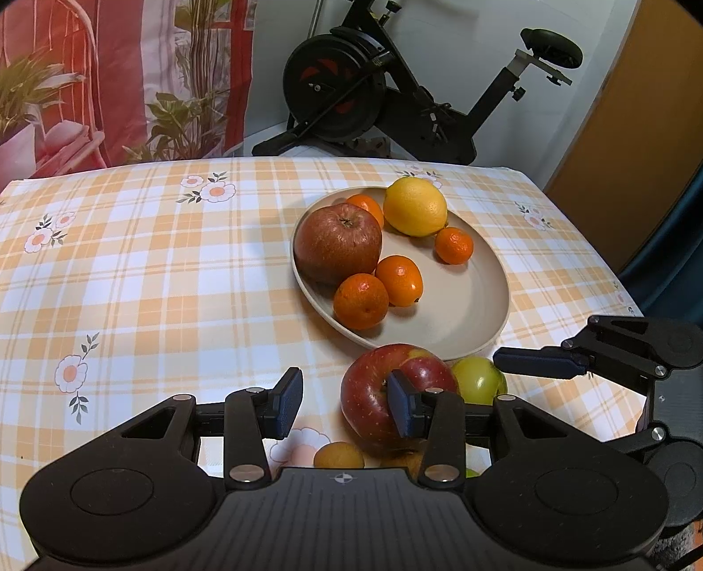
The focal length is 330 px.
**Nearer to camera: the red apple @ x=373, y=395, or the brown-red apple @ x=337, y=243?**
It looks like the red apple is nearer.

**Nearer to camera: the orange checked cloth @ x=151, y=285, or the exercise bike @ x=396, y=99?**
It looks like the orange checked cloth is nearer.

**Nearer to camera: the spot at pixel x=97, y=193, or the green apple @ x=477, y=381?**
It looks like the green apple @ x=477, y=381 is nearer.

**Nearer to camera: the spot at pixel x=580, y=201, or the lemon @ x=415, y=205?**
It looks like the lemon @ x=415, y=205 is nearer.

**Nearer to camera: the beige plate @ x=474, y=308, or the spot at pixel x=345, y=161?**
It looks like the beige plate @ x=474, y=308 is nearer.

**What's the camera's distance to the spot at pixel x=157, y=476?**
5.0 centimetres, roughly.

